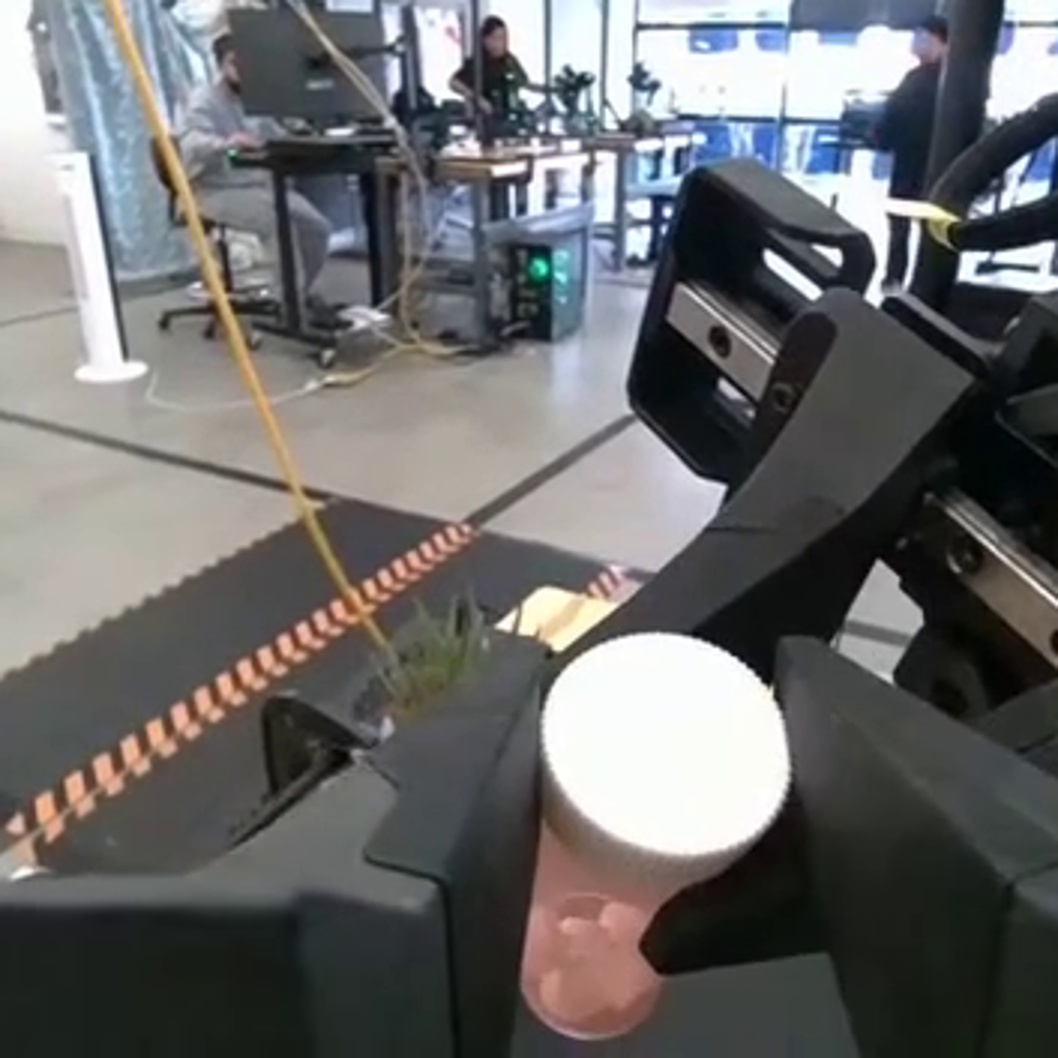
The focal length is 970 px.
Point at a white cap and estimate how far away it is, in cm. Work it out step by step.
Pixel: (666, 744)
Edges: (657, 633), (674, 887)
Span in pixels = √((674 - 657)² + (887 - 633)²) = 255 px
True span ≈ 2.6 cm
Depth = focal length · true span / span in pixels = 970 · 2.6 / 255 = 9.9 cm
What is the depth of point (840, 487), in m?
0.13
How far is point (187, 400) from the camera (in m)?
3.67
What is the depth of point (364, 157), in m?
3.98
